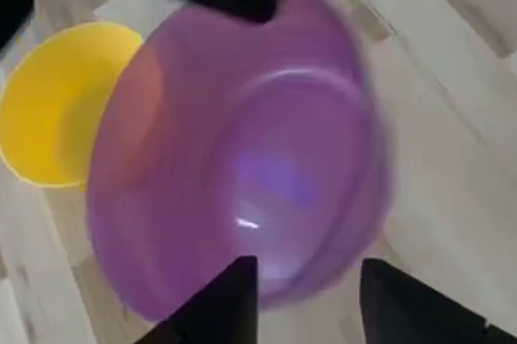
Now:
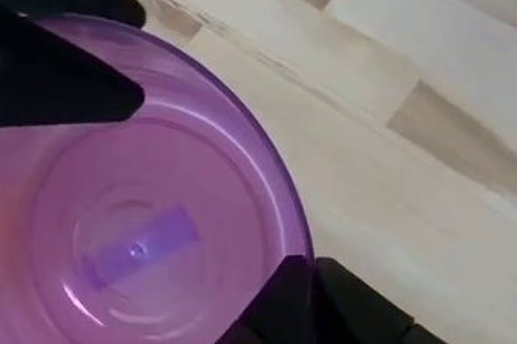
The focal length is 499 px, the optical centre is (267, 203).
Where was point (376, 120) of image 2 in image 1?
[515, 169]
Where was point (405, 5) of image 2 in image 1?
out of view
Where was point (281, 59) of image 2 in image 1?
[450, 88]
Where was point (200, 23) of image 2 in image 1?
[389, 33]
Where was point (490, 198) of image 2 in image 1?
out of view
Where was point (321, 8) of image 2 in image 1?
[501, 57]
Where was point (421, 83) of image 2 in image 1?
out of view
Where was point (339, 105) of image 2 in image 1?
[487, 144]
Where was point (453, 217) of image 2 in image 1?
out of view
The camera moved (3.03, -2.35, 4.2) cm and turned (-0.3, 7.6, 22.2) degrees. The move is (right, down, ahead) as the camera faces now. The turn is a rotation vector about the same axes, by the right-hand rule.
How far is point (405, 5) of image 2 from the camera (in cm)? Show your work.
In image 1: out of view, so can't triangulate
Depth by eye ≈ 27.7 cm
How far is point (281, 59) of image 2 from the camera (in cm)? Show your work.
In image 1: (450, 88)
Lens distortion: small
With the camera's turn undone = (450, 88) rotated by (0.3, -7.6, -22.2) degrees = (325, 43)
Parallax in x = 325 - 281 = 44 px
Pixels from centre = 325 - 267 = 58 px
Depth = (focal length × move right - pixels from centre × move ahead) / parallax = (499 × 3.03 - 58 × 4.2) / 44 = (1511.97 - 243.6) / 44 = 1268.37 / 44 = 28.8 cm
